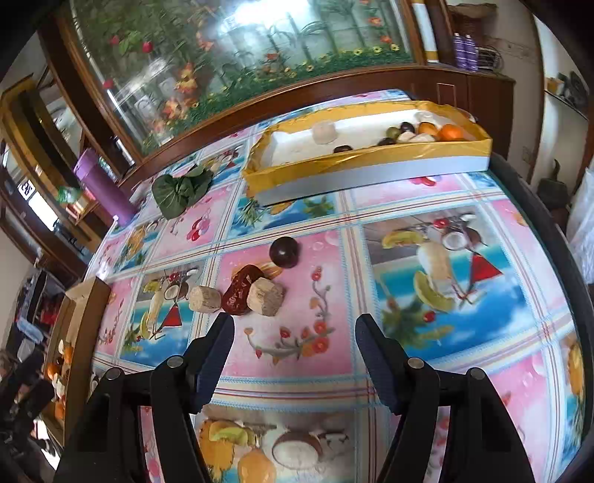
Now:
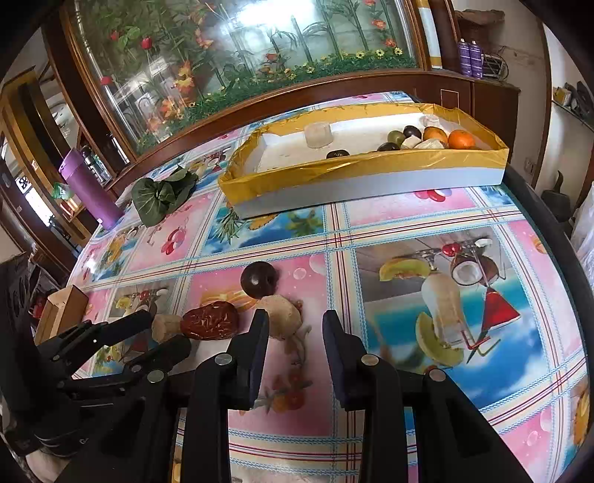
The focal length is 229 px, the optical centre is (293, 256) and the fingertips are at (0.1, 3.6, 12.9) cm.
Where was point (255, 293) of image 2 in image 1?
[282, 263]
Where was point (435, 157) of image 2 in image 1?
[425, 149]
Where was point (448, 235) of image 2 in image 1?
[438, 212]
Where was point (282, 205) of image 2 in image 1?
[298, 193]
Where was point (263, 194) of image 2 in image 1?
[282, 183]
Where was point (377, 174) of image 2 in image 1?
[377, 164]
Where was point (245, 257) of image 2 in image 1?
[269, 236]
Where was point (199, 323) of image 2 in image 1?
[234, 292]
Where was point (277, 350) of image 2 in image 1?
[303, 306]
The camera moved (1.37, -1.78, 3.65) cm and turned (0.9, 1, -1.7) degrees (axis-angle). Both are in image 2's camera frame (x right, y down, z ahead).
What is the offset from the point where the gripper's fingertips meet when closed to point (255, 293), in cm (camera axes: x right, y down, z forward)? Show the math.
In image 1: (282, 263)
Lens distortion: small
Corrected for the turn = (282, 263) rotated by (-0.9, -1, 1.7) degrees = (278, 266)
Shift in y = 266 - 293 = -27 px
Pixels from centre = 266 - 256 = 10 px
Depth = (focal length * move down - pixels from centre * move ahead) / shift = (229 * (-1.78) - 10 * 3.65) / (-27) = (-407.62 - 36.5) / (-27) = -444.12 / (-27) = 16.4 cm
Right of the camera = (x - centre x) * depth / focal length = (255 - 293) * 16.4 / 229 = -2.7 cm
Down from the camera = (y - centre y) * depth / focal length = (293 - 256) * 16.4 / 229 = 2.6 cm
From the fingertips = (right, down, depth) - fingertips = (-2.7, 2.6, 16.4) - (0.1, 3.6, 12.9) = (-2.8, -1.0, 3.5) cm
Between the fingers? no
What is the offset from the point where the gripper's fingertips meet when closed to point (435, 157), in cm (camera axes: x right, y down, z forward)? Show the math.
In image 1: (425, 149)
Lens distortion: too large to triangulate
Estimated depth ≈ 15.0 cm
Right of the camera ≈ 11.8 cm
Down from the camera ≈ -8.2 cm
From the fingertips = (right, down, depth) - fingertips = (11.8, -8.2, 15.0) - (0.1, 3.6, 12.9) = (11.7, -11.8, 2.1) cm
Between the fingers? no
